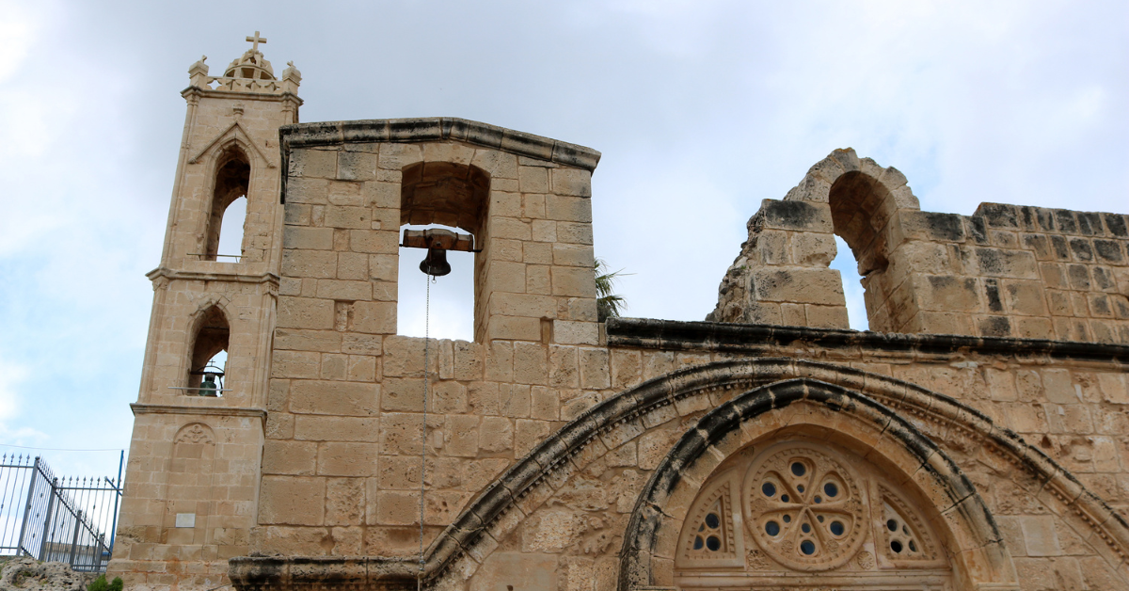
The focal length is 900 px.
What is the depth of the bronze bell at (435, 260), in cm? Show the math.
Endpoints: (418, 266), (451, 266)
Real span ≈ 22.0 cm
Span in the image = 451 - 418 = 33 px
Distance from the camera = focal length × real span / span in the image = 900 × 22.0 / 33 = 600.0 cm
